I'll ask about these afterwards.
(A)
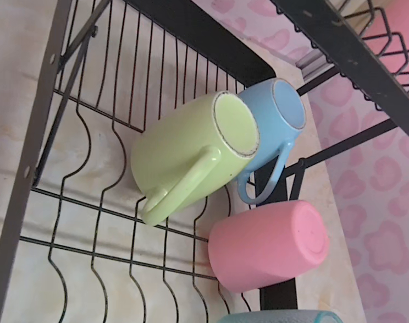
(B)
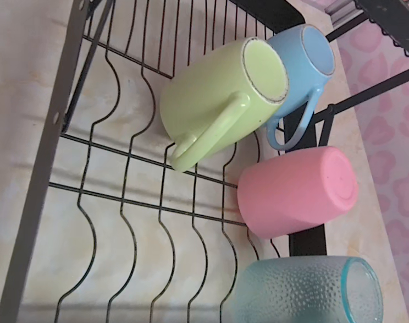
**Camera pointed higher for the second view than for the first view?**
no

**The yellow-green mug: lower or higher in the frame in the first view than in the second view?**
lower

